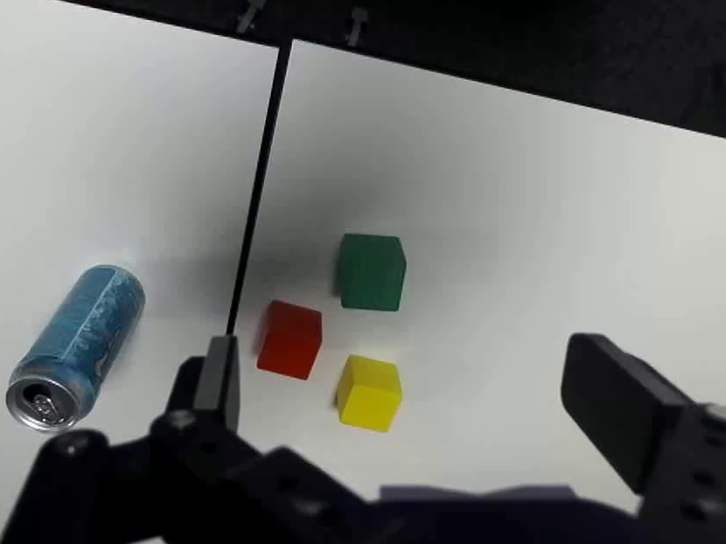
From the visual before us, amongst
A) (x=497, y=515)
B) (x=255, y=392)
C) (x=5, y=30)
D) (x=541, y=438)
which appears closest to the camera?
(x=497, y=515)

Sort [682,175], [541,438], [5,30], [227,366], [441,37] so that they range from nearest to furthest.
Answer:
[227,366] → [5,30] → [682,175] → [541,438] → [441,37]

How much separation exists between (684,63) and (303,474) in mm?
1599

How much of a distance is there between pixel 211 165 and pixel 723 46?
135.7 centimetres

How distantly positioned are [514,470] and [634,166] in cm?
35.4

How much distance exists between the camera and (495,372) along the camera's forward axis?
62.5cm

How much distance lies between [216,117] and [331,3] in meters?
0.946

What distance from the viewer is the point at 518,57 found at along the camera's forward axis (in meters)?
1.399

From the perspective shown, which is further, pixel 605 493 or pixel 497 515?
pixel 605 493

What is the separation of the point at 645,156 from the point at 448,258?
0.574 ft

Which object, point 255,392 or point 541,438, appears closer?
point 255,392

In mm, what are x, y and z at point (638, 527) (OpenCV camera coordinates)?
(36, 34, 84)

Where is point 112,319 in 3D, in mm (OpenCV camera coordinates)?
(-210, 40, 478)

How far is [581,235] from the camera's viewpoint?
0.556 metres

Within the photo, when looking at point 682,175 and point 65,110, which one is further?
point 682,175

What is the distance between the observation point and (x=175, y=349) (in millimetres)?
588

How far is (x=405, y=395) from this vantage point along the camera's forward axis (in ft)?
2.075

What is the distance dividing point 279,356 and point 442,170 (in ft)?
0.709

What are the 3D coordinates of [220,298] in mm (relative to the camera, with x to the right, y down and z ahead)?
(-137, 25, 562)

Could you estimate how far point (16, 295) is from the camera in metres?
0.545

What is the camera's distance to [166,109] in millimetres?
474

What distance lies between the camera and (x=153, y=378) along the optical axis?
23.74 inches

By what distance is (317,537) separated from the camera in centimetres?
7.8
